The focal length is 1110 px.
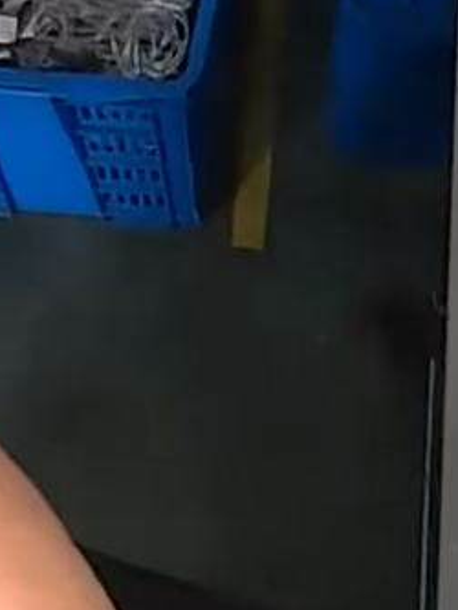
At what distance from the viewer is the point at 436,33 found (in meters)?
1.24

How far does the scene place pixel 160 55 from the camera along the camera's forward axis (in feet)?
4.58

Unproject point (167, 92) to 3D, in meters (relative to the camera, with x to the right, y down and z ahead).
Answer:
(-0.069, -0.240, 1.259)

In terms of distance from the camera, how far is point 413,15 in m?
1.25

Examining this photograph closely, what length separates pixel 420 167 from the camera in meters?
1.35

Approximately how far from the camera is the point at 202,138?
1694 millimetres

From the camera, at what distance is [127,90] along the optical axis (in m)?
1.28

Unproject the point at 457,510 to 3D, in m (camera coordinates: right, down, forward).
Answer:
(0.131, 0.118, 0.633)

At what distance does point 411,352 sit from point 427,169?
0.23m

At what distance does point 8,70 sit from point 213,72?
0.45 m

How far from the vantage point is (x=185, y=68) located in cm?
137.4

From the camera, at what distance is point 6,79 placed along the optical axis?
1.30m

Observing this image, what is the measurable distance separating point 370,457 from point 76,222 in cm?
55.9

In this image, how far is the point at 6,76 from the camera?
50.99 inches

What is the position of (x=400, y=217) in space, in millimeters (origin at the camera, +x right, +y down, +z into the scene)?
(215, -110, 1387)
